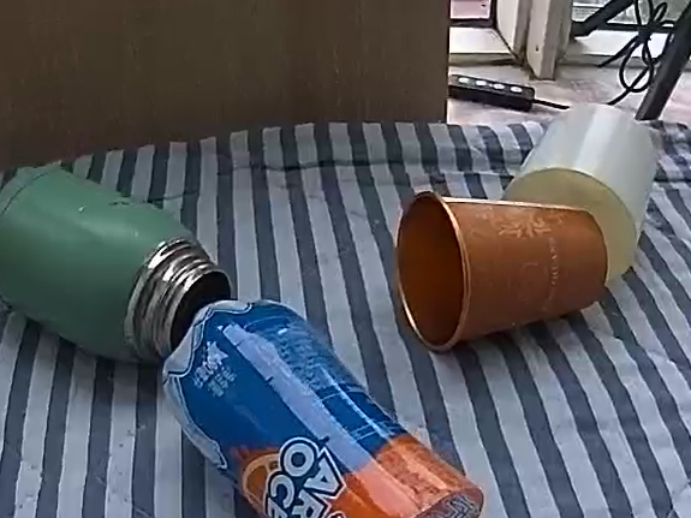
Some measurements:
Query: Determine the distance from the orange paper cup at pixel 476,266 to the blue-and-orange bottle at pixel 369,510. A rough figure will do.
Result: As the crow flies, the orange paper cup at pixel 476,266 to the blue-and-orange bottle at pixel 369,510 is 12 cm.
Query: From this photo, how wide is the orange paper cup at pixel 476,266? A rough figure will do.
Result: To fit around the orange paper cup at pixel 476,266, the fingers should spread 6 cm.
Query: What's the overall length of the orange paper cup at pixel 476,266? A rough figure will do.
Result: The actual length of the orange paper cup at pixel 476,266 is close to 10 cm.
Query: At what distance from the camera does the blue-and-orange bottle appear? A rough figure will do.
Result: The distance between the camera and the blue-and-orange bottle comes out to 23 cm.
